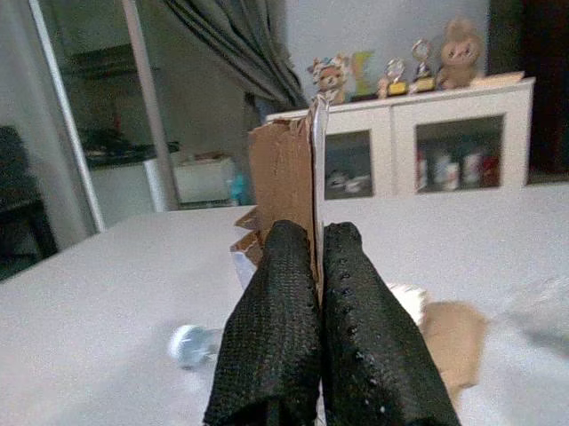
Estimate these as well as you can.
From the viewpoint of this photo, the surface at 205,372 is 28.2 centimeters away.
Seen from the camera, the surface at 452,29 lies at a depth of 113.8 centimeters.
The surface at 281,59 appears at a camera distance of 125.0 centimeters.
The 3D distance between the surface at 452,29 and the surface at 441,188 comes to 51.9 centimeters.
